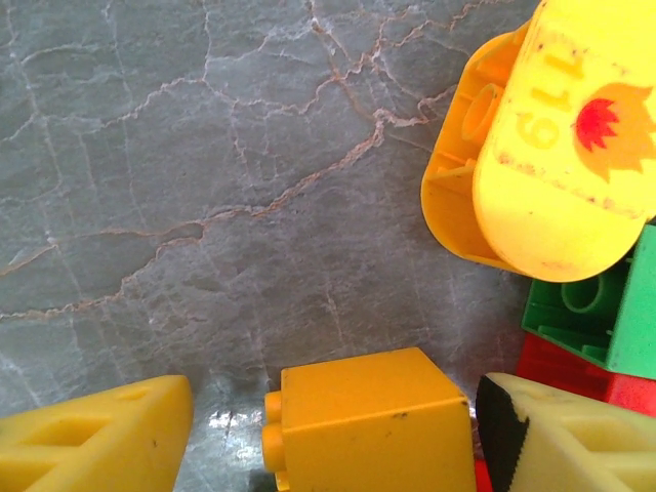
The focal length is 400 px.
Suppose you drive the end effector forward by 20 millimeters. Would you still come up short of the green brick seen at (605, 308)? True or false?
false
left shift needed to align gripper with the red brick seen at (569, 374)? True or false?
false
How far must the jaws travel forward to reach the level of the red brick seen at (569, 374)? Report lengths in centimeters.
~0.5 centimeters
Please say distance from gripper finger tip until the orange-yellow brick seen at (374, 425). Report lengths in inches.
~0.8 inches
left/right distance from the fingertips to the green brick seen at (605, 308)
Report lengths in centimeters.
right 6.5 centimeters
